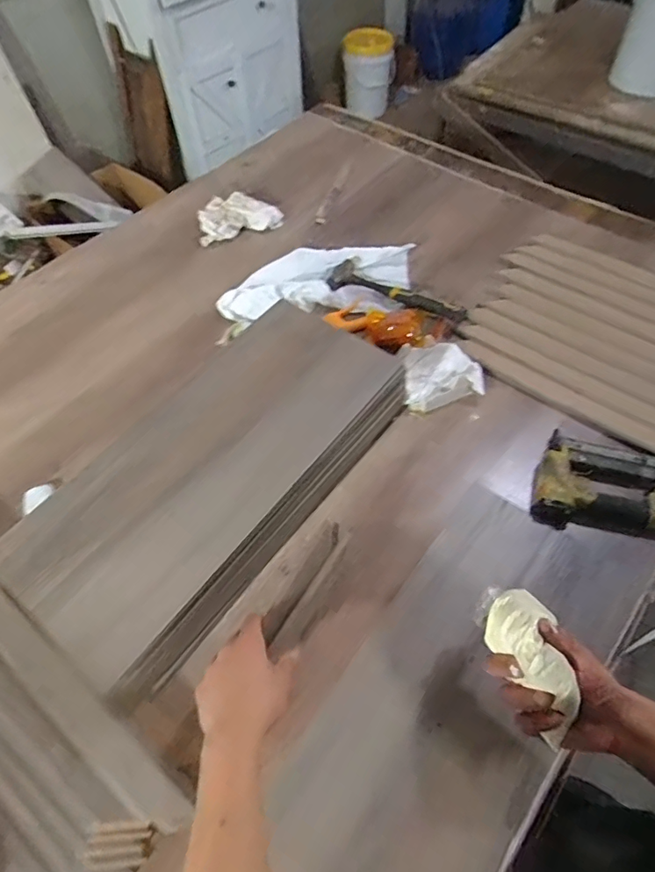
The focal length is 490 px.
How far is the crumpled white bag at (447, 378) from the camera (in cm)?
84.0
